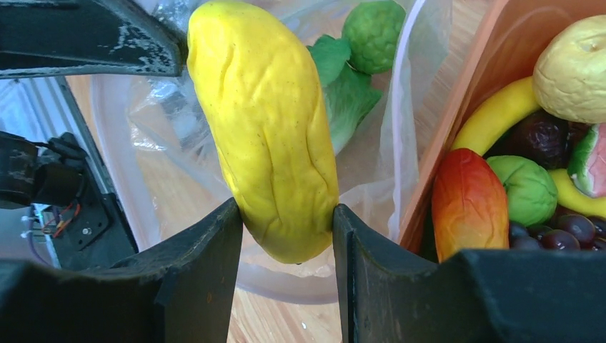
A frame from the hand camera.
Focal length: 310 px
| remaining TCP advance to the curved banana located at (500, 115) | 124 mm |
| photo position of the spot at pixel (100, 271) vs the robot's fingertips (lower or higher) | lower |
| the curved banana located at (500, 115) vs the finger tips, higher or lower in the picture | higher |
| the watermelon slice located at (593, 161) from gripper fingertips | 240 mm |
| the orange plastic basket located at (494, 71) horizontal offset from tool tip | right 176 mm |
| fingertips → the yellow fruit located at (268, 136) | 47 mm |
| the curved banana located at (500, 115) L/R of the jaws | right |
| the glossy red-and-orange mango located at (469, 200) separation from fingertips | 129 mm |
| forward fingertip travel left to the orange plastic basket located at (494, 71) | 156 mm |
